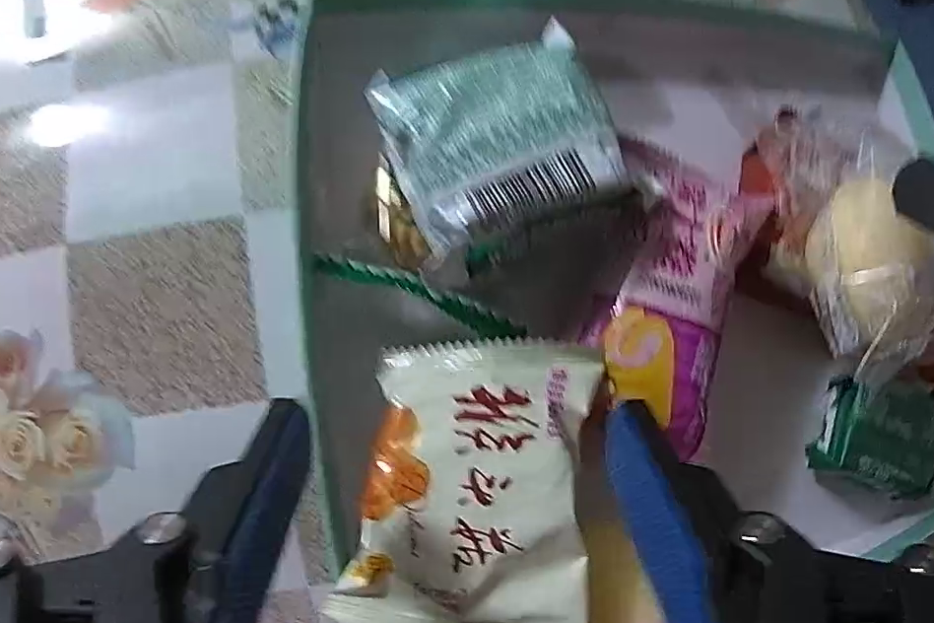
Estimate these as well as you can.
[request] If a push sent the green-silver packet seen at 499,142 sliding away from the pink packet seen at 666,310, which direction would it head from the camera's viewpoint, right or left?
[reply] left
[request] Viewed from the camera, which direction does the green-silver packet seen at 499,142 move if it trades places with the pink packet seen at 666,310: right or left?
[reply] right
